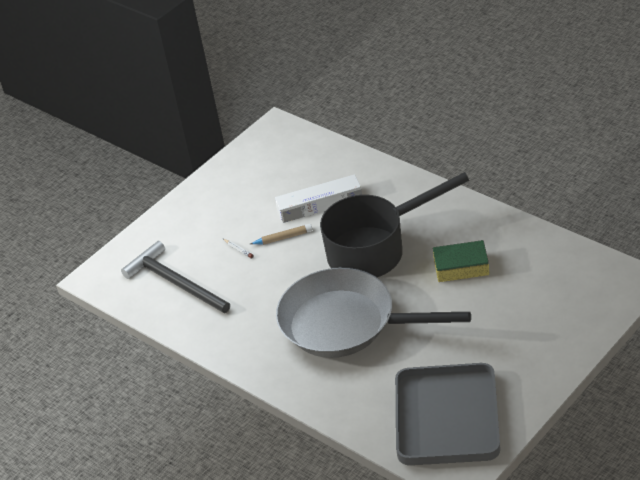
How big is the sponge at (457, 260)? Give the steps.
Actual span ≈ 10.8 cm
Opposite edges: (435, 264), (487, 257)
Apparent span = √((487 - 435)² + (264 - 257)²) = 52 px
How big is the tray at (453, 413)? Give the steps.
Actual span ≈ 19.4 cm
Opposite edges: (396, 417), (497, 411)
Apparent span = √((497 - 396)² + (417 - 411)²) = 101 px
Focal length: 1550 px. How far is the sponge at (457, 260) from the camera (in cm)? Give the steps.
Depth = focal length · actual span / apparent span = 1550 · 10.8 / 52 = 321.9 cm
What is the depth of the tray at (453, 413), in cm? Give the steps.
Depth = focal length · actual span / apparent span = 1550 · 19.4 / 101 = 297.7 cm
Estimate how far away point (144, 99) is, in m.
4.525
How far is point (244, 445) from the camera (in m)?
3.846
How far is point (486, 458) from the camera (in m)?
2.872
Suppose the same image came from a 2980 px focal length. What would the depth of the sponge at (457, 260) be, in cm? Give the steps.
Depth = focal length · actual span / apparent span = 2980 · 10.8 / 52 = 618.9 cm
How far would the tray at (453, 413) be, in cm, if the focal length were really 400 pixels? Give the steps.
Depth = focal length · actual span / apparent span = 400 · 19.4 / 101 = 76.8 cm
